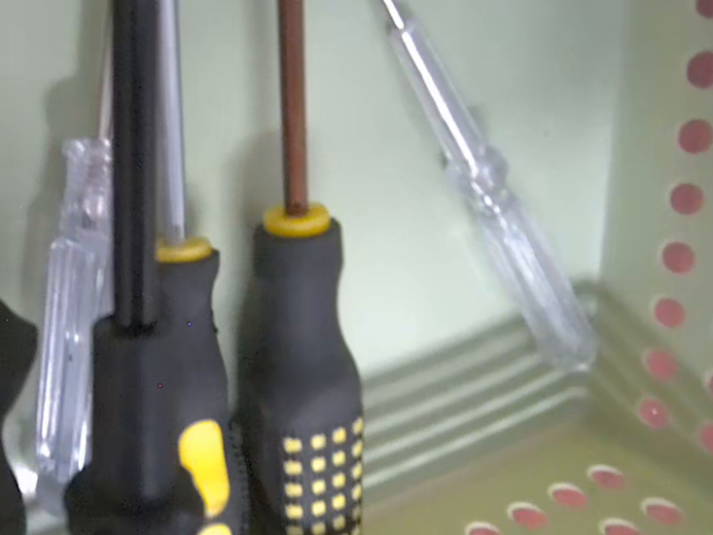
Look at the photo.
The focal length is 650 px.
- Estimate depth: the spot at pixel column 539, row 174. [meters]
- 0.20 m.
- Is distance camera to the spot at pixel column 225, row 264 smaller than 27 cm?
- Yes.
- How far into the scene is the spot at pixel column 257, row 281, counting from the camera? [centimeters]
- 14 cm.
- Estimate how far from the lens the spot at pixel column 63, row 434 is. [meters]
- 0.13 m.
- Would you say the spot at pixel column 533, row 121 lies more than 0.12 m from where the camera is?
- Yes.
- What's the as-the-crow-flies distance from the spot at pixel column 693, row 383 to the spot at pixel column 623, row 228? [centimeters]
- 4 cm.
